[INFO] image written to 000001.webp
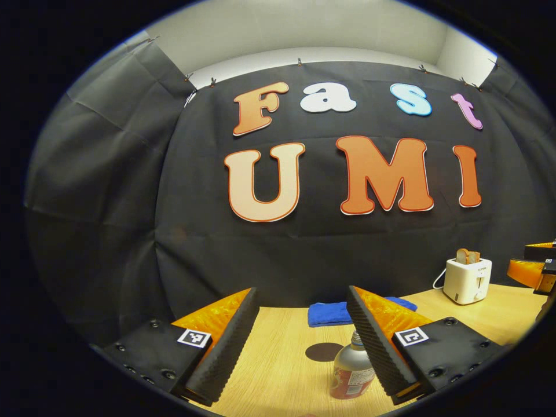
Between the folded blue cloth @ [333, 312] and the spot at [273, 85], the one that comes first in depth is the folded blue cloth @ [333, 312].
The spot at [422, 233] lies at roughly 0.480 metres from the camera.
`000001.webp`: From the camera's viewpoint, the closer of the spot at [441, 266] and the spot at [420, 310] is the spot at [420, 310].
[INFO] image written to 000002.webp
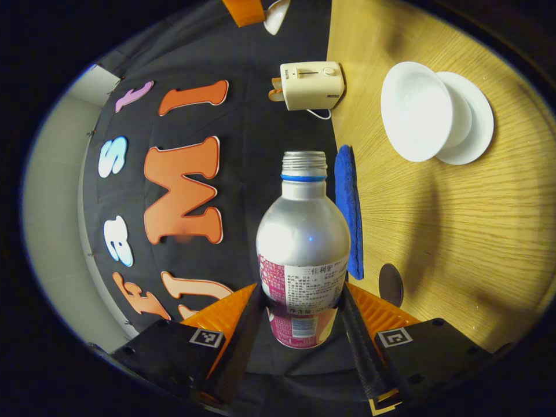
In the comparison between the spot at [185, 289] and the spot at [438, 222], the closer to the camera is the spot at [438, 222].
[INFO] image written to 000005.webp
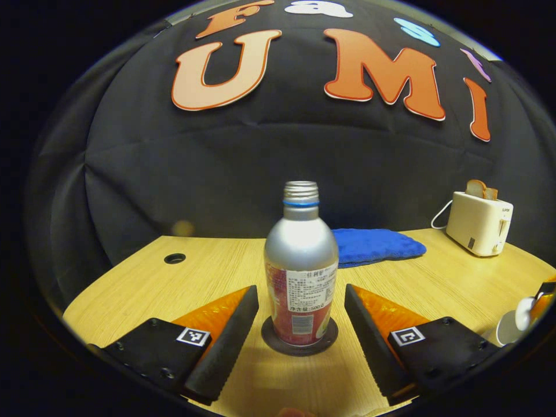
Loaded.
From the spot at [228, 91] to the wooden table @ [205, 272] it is 0.405 metres.
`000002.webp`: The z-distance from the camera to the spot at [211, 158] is 0.501 metres.
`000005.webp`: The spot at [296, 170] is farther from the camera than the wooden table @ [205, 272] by 0.074 metres.
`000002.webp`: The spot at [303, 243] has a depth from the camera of 0.090 metres.
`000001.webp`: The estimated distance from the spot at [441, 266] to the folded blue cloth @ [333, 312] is 0.483 metres.
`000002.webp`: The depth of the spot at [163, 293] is 0.516 metres.
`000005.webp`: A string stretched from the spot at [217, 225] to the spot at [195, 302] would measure 0.234 metres.
